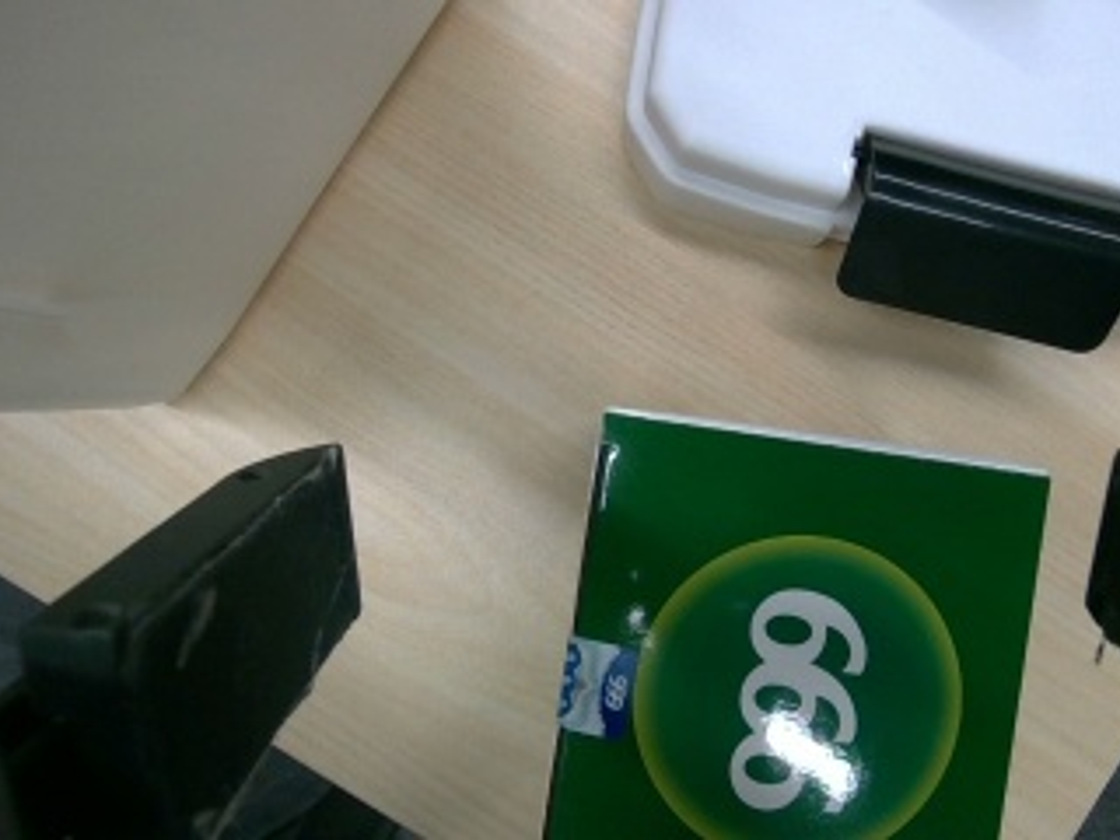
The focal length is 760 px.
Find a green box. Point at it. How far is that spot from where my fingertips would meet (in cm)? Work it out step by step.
Where the fingertips would meet: pixel (710, 463), depth ≈ 11.2 cm
Green box: pixel (792, 666), depth ≈ 12.3 cm
Forward = object depth - fingertip depth = 12.3 - 11.2 = 1.1 cm
Right of the fingertips ≈ 1.4 cm
Down from the fingertips ≈ 3.4 cm
Total distance = √(forward² + right² + down²) = √(1.1² + 1.4² + 3.4²) = 3.8 cm
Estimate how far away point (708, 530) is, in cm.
12.4
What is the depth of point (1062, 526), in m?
0.203
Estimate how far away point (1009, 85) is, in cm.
17.4
